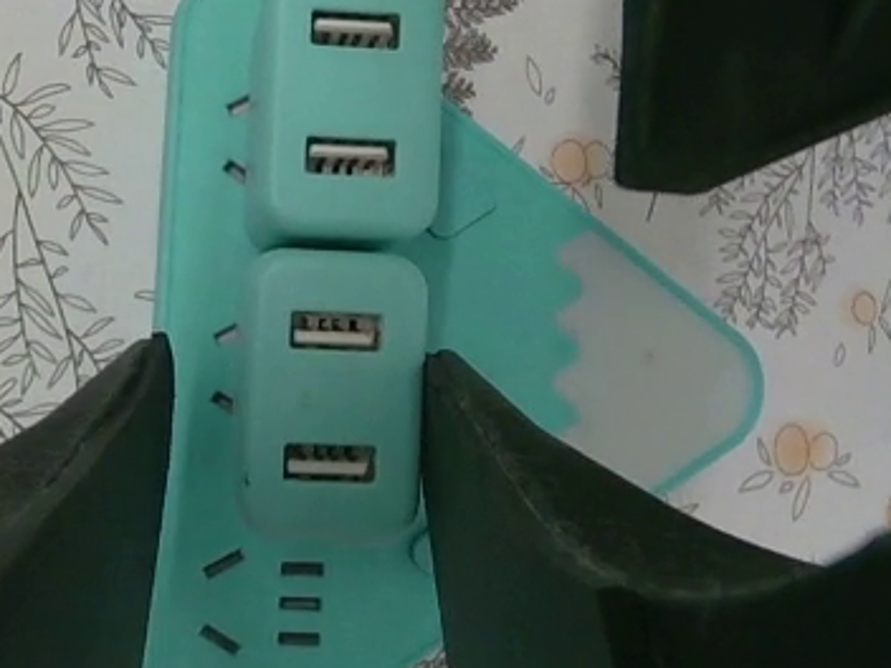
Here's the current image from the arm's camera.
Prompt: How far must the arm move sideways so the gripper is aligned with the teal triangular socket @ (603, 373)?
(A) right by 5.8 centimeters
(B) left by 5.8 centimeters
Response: (A) right by 5.8 centimeters

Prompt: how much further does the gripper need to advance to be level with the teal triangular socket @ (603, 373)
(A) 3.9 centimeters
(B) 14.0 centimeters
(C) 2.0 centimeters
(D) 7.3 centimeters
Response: (C) 2.0 centimeters

